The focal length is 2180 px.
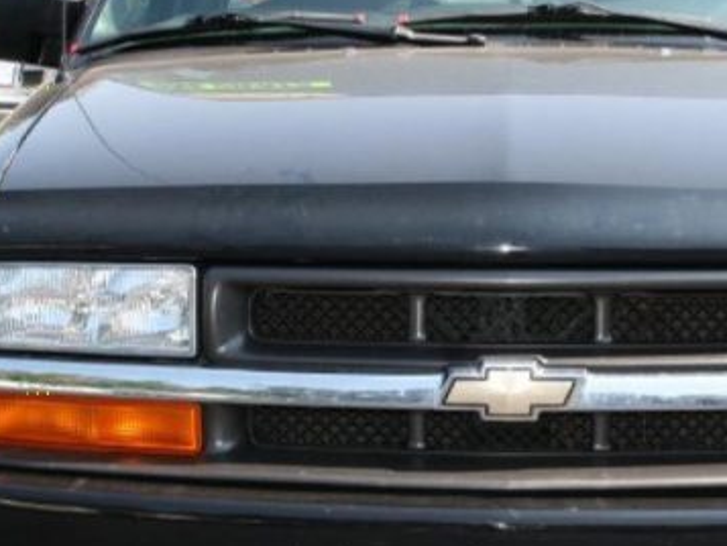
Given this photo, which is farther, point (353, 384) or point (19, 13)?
point (19, 13)

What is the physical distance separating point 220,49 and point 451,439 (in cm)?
132

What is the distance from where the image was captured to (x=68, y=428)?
10.3ft

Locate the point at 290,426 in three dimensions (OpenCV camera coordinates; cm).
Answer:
(-10, 22, 311)

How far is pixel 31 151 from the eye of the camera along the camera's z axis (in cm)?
341

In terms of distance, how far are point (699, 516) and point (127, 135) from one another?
3.60 ft

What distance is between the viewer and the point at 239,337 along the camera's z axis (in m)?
3.12

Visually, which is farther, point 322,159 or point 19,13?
point 19,13

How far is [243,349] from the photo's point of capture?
10.2ft

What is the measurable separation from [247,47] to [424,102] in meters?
0.76

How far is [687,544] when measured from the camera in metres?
2.96

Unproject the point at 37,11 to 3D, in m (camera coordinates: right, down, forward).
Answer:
(-0.70, -0.56, 4.70)

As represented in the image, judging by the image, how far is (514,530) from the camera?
2.95 metres

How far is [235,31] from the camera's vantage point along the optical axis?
4.20m

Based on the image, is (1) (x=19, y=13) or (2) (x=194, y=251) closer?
(2) (x=194, y=251)

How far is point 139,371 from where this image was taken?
3.11 m

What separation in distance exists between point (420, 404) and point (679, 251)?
16.4 inches

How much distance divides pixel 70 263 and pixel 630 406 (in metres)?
0.83

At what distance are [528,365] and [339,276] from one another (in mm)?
292

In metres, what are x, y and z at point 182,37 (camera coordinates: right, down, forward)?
(-0.35, -0.46, 4.24)

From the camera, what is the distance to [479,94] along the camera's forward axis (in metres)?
3.51
